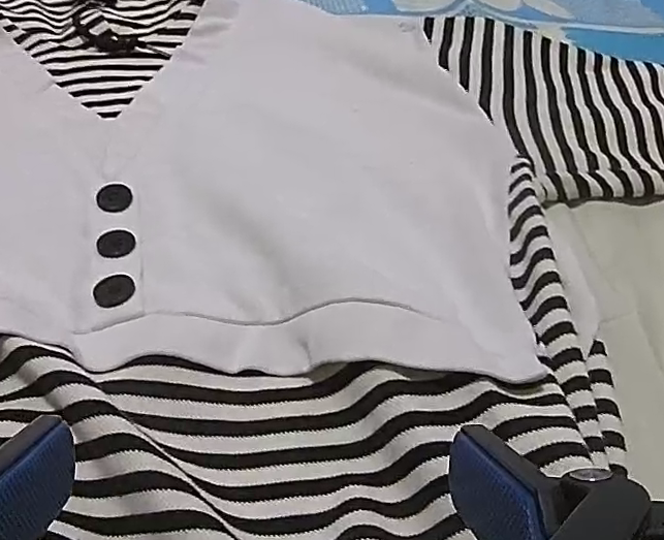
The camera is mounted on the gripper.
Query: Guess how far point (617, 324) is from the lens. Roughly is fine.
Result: Measured from the camera, point (617, 324) is 15 inches away.
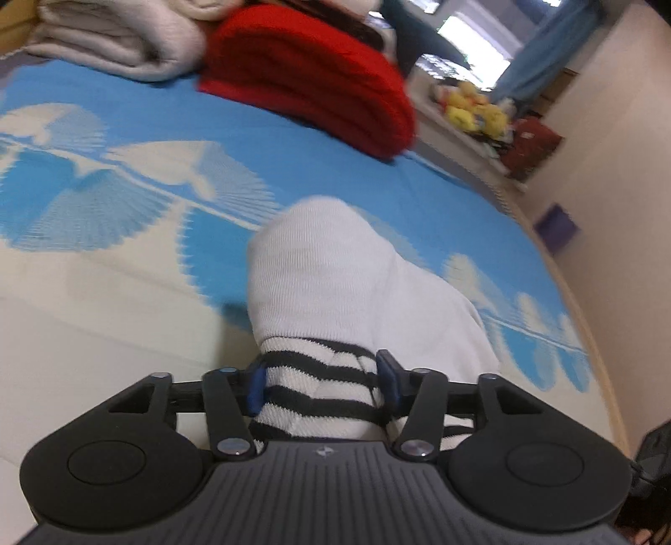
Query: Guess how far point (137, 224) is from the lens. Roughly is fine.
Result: Measured from the camera, point (137, 224) is 12 inches away.
